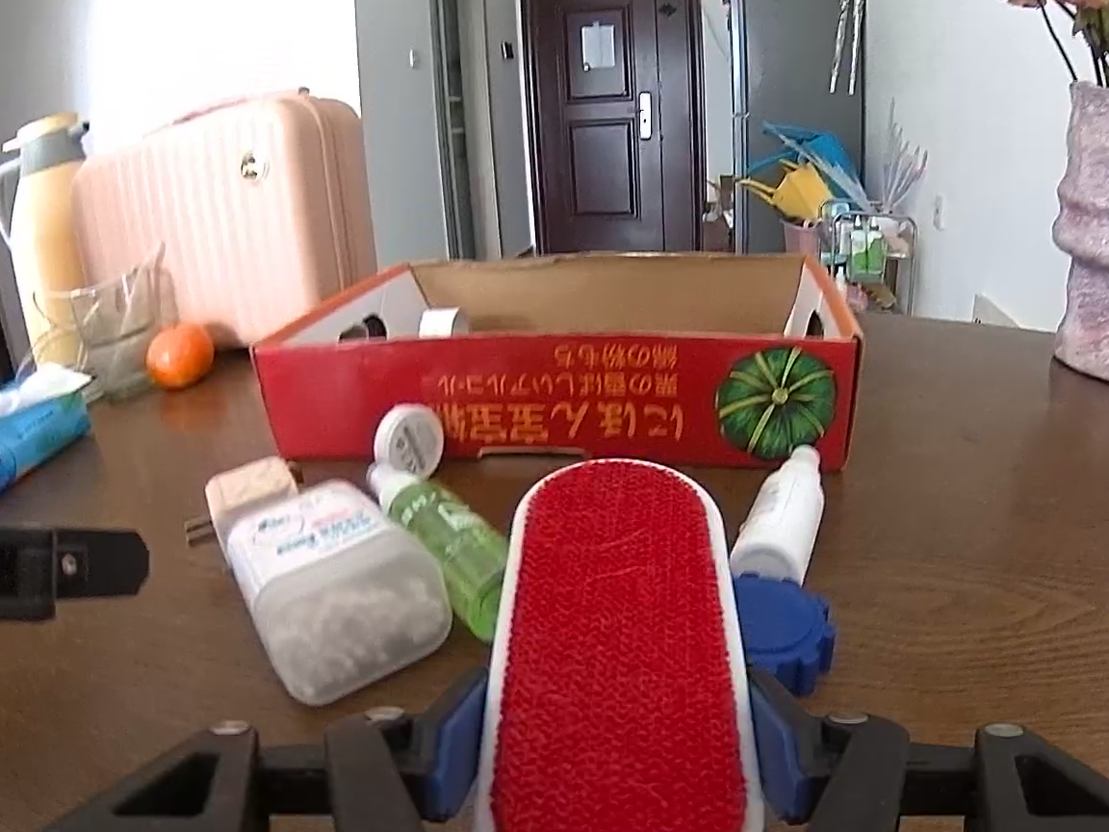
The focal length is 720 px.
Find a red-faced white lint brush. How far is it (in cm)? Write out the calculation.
Position in the image: (620, 664)
Endpoints: (489, 673), (745, 666)
Apparent span = sqrt((745 - 489)^2 + (673 - 666)^2) = 256 px
Actual span: about 4.8 cm
Depth = focal length * actual span / apparent span = 720 * 4.8 / 256 = 13.5 cm
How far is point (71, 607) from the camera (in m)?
0.276
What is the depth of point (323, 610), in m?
0.219
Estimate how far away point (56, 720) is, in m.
0.212
